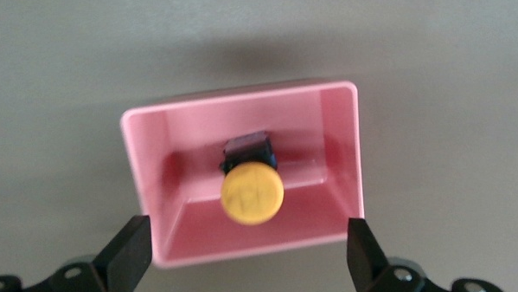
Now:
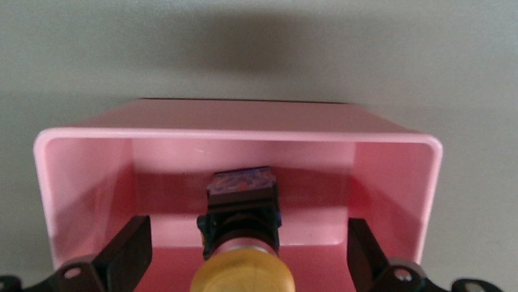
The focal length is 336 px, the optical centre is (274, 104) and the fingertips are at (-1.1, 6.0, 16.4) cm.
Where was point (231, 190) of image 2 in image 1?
[239, 145]
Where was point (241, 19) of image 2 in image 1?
[229, 33]
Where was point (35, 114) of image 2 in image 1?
[105, 118]
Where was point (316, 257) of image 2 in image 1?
[307, 191]
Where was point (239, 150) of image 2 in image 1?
[241, 118]
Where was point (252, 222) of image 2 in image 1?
[254, 158]
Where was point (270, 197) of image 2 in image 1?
[264, 145]
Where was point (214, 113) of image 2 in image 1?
[220, 92]
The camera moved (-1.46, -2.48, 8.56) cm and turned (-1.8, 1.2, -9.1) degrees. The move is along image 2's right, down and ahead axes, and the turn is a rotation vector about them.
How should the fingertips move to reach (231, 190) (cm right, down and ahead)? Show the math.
Match in image 1: (239, 145)
Lens distortion: small
Corrected for the turn = (239, 145) rotated by (1.8, -1.2, 9.1) degrees = (227, 128)
Parallax in y = 128 - 190 = -62 px
Pixels from centre = 128 - 104 = 24 px
Depth = (focal length * move down - pixels from centre * move ahead) / parallax = (336 * (-2.48) - 24 * 8.56) / (-62) = (-833.28 - 205.44) / (-62) = -1038.72 / (-62) = 16.8 cm
Right of the camera = (x - centre x) * depth / focal length = (231 - 274) * 16.8 / 336 = -2.1 cm
Down from the camera = (y - centre y) * depth / focal length = (190 - 104) * 16.8 / 336 = 4.3 cm
From the fingertips = (right, down, depth) - fingertips = (-2.1, 4.3, 16.8) - (-1.1, 6.0, 16.4) = (-1.0, -1.7, 0.4) cm
Between the fingers? maybe
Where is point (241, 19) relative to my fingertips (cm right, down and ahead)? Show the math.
Match in image 1: (229, 33)
Lens distortion: small
Corrected for the turn = (229, 33) rotated by (1.8, -1.2, 9.1) degrees = (234, 15)
Parallax in x = 234 - 241 = -7 px, too small to triangulate
Depth by eye: about 17.5 cm
Right of the camera = (x - centre x) * depth / focal length = (241 - 274) * 17.5 / 336 = -1.7 cm
Down from the camera = (y - centre y) * depth / focal length = (19 - 104) * 17.5 / 336 = -4.4 cm
From the fingertips = (right, down, depth) - fingertips = (-1.7, -4.4, 17.5) - (-1.1, 6.0, 16.4) = (-0.6, -10.4, 1.1) cm
Between the fingers? no
